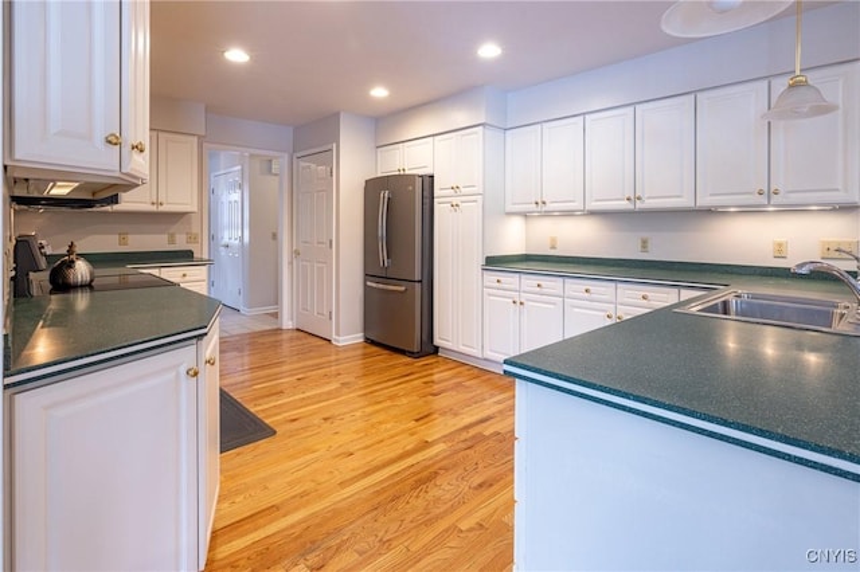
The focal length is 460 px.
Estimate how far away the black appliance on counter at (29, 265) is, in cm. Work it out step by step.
Endpoints: (29, 234), (29, 296)
True size ≈ 32.7 cm
Size in the image = 296 − 234 = 62 px
Depth = focal length × true size ÷ size in the image = 460 × 32.7 ÷ 62 = 242.6 cm
